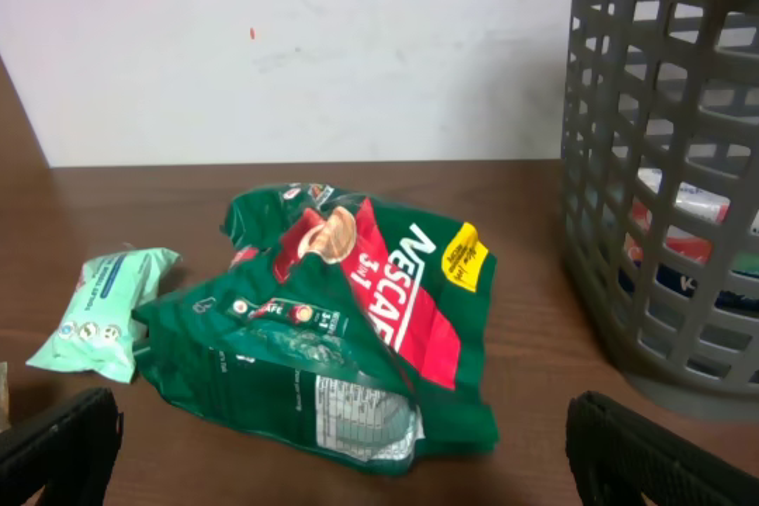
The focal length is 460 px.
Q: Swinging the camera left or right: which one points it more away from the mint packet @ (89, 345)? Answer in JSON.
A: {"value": "right"}
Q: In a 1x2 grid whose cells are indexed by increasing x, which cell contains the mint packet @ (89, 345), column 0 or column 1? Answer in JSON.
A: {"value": "column 0"}
